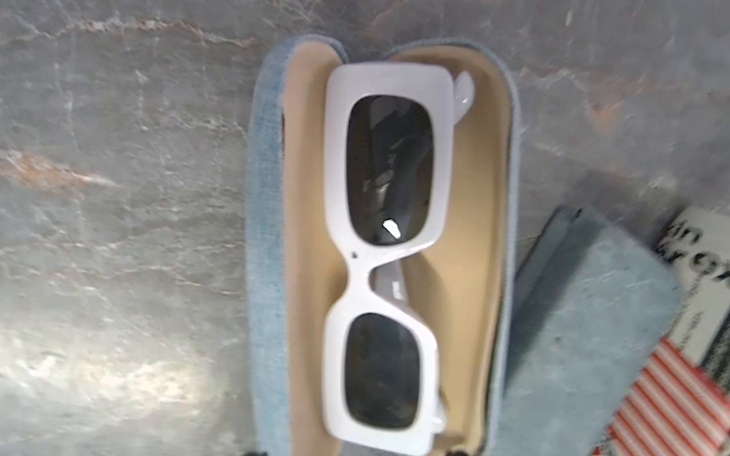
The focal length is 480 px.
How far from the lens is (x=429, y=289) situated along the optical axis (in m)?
0.189

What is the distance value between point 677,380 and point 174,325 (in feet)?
0.771

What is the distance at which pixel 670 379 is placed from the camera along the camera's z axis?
0.802 ft

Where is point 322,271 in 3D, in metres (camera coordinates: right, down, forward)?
(-0.015, 0.014, 0.172)

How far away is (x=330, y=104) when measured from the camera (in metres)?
0.164

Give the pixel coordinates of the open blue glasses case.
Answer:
(266, 276)

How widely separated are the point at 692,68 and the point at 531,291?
0.140 m

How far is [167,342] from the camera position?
0.193 m

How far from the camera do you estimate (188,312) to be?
193 millimetres

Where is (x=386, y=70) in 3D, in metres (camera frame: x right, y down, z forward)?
(0.007, -0.050, 0.162)

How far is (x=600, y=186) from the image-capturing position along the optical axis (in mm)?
251

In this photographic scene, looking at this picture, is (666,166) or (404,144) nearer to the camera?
(404,144)

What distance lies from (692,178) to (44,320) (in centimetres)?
31.9

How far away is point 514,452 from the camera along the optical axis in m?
0.227

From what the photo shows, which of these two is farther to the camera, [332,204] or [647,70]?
[647,70]

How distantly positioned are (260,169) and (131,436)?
12.8 centimetres

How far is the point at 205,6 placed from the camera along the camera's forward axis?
16.9 cm

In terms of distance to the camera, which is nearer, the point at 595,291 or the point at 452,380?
the point at 452,380
